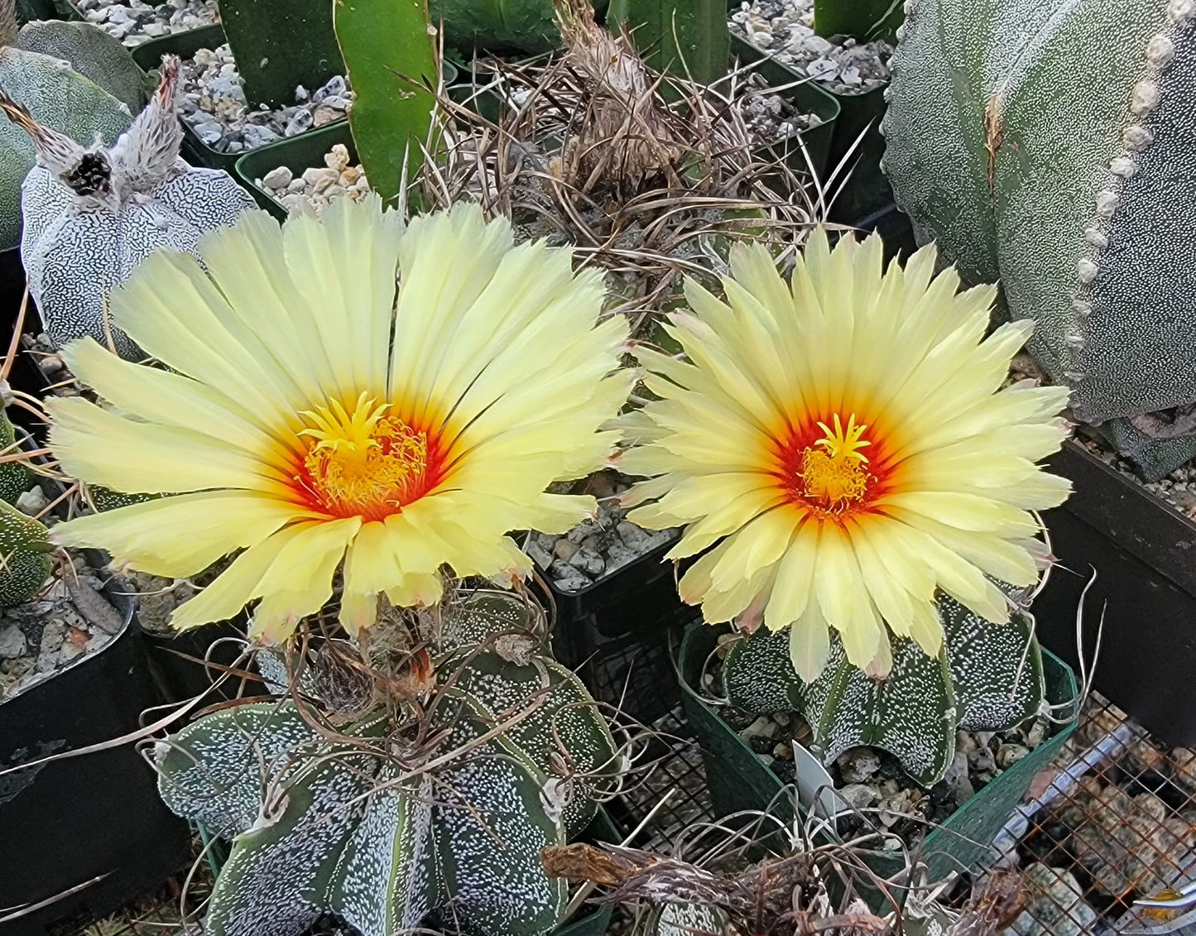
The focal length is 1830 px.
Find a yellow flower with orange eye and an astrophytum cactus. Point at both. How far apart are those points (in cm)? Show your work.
Yellow flower with orange eye: pixel (342, 408), depth ≈ 29.3 cm
Astrophytum cactus: pixel (907, 694), depth ≈ 31.5 cm
Offset across the image ≈ 10.6 cm
Depth offset = 31.5 - 29.3 = 2.2 cm
Distance = sqrt(offset across the image^2 + depth offset^2) = sqrt(10.6^2 + 2.2^2) = 10.8 cm
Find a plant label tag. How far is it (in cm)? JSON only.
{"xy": [814, 785], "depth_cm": 31.9}
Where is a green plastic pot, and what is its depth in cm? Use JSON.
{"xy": [763, 787], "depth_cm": 34.0}
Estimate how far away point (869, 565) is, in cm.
27.3
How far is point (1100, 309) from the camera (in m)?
0.37
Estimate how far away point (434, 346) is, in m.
0.29
